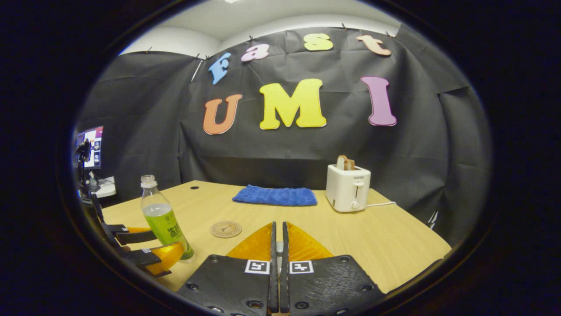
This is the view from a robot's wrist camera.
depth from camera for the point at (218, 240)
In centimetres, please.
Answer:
The camera is 27.6 cm from the point at (218, 240).
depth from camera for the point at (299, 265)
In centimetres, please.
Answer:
The camera is 6.3 cm from the point at (299, 265).
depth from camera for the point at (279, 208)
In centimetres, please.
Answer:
The camera is 50.6 cm from the point at (279, 208).
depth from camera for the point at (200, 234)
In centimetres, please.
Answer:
The camera is 28.5 cm from the point at (200, 234).
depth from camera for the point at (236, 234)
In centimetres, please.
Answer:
The camera is 31.4 cm from the point at (236, 234).
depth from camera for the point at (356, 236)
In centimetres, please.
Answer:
The camera is 28.0 cm from the point at (356, 236).
